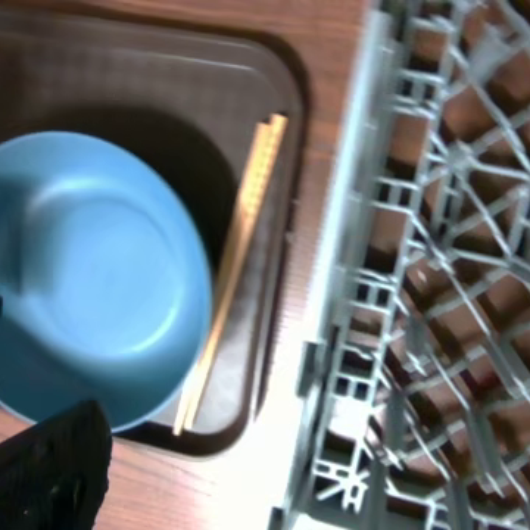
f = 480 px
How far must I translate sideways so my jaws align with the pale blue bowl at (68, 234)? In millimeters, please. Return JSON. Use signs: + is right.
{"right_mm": -198}

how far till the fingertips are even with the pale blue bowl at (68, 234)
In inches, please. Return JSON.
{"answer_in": 10.2}

